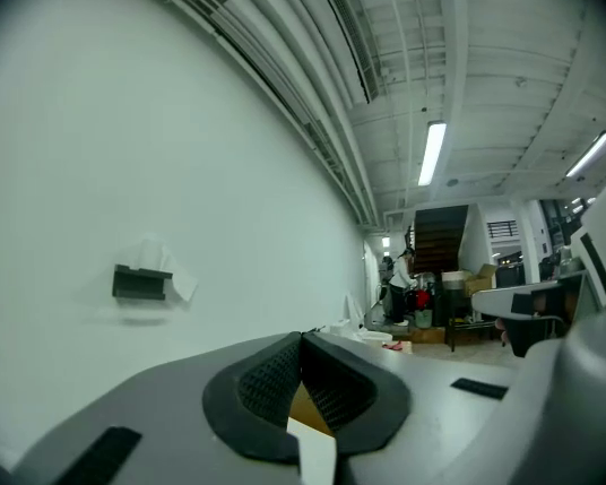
The surface at (274, 155) and the surface at (439, 241) sit about 4.32 meters from each other.
Out of the surface at (375, 191) and the surface at (161, 330), closest to the camera is the surface at (161, 330).
The range from the camera to the surface at (245, 171) is 0.94 meters.
The real-world distance between the surface at (245, 171) and the surface at (357, 111) is approximately 1.50 meters.
Of the two, the surface at (439, 241) and the surface at (357, 111), the farther is the surface at (439, 241).
Measured from the camera, the surface at (394, 127) sits behind the surface at (274, 155) by 0.46 meters.
The distance separating the surface at (375, 191) and the surface at (161, 330) is roughly 3.37 meters.
